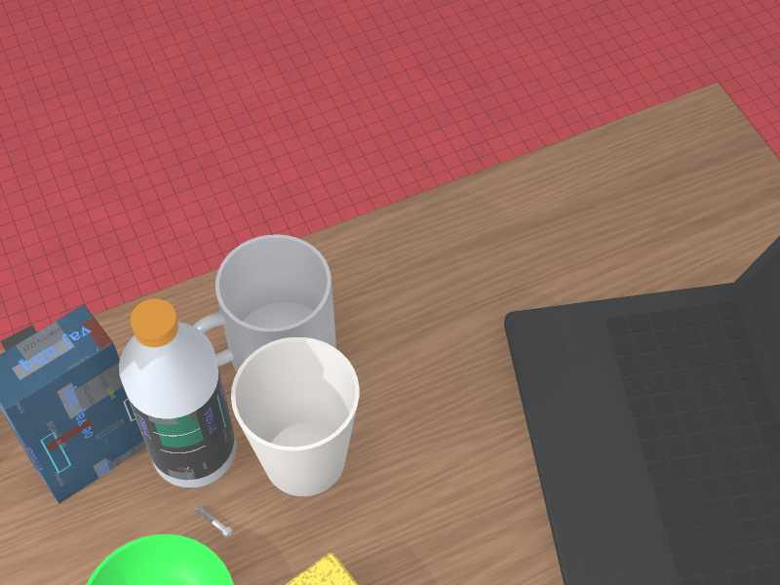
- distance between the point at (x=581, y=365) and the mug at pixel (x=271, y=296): 26 centimetres
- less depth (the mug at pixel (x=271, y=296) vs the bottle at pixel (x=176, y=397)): The bottle
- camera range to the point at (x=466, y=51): 227 centimetres
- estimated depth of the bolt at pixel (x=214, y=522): 96 centimetres
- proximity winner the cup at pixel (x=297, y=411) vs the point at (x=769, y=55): The cup at pixel (x=297, y=411)
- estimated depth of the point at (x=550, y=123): 218 centimetres
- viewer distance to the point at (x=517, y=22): 231 centimetres
